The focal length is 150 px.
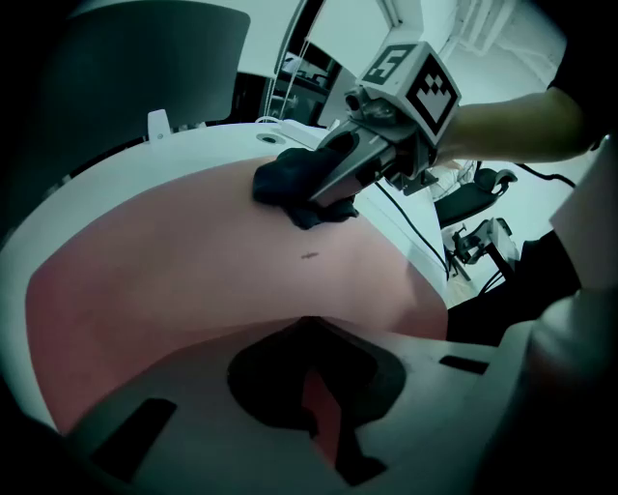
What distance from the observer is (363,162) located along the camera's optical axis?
0.349 ft

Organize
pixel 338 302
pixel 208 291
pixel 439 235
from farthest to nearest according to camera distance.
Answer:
pixel 439 235, pixel 338 302, pixel 208 291

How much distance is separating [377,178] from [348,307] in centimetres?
12.1

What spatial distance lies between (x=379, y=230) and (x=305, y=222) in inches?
5.16

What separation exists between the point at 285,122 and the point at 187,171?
26.1cm

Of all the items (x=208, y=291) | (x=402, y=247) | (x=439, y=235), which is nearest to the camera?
(x=208, y=291)

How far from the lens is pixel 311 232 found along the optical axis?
0.516 ft

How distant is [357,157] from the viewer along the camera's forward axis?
0.110 m

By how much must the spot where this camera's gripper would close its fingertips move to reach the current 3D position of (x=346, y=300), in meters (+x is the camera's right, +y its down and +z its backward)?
(0.025, -0.005, -0.018)

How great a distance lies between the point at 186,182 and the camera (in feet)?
0.431

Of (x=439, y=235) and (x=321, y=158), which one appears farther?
(x=439, y=235)

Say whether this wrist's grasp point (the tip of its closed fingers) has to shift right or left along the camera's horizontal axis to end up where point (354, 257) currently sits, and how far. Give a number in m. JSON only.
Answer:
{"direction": "right", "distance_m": 0.042}

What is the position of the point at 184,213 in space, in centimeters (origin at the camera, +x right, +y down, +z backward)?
(-12.0, -3.3, -11.2)

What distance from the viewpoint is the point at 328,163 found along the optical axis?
13.3cm

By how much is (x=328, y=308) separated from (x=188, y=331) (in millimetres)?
106

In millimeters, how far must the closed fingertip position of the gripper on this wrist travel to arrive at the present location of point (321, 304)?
10

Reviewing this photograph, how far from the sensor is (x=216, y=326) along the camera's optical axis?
0.266ft

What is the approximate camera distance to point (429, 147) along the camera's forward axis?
0.310 feet

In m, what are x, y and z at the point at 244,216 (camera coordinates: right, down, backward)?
(-0.066, -0.031, -0.136)

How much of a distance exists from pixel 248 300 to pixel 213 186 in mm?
134

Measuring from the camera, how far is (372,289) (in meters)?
0.146

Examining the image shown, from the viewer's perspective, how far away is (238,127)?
259 millimetres

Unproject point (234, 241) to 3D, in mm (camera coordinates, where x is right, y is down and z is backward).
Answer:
(-66, -5, -118)

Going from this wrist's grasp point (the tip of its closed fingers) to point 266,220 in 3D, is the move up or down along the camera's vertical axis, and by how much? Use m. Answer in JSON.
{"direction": "up", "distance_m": 0.080}

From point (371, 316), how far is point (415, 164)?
0.148m

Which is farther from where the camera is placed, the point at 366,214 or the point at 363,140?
the point at 366,214

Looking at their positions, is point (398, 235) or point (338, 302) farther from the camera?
point (398, 235)
